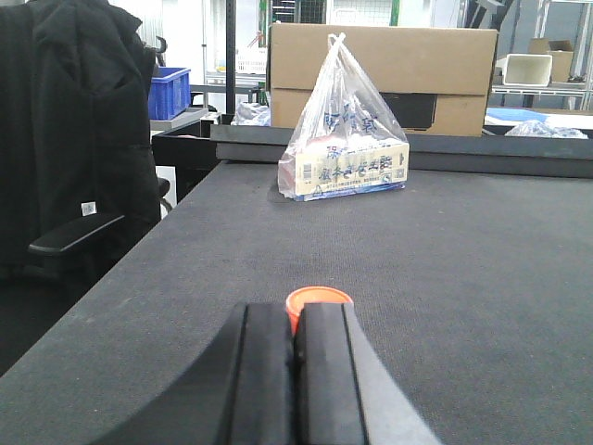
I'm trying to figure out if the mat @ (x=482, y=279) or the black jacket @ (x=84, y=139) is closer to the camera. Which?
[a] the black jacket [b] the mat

[b]

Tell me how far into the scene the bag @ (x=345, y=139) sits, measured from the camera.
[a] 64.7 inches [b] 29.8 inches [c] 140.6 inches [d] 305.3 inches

[b]

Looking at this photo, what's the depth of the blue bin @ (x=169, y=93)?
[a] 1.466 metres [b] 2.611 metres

[a]

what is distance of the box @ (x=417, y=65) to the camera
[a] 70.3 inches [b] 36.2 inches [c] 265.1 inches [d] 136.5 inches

[b]

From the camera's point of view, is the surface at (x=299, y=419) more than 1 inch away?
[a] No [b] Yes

[b]

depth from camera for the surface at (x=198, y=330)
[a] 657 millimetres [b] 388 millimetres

[b]

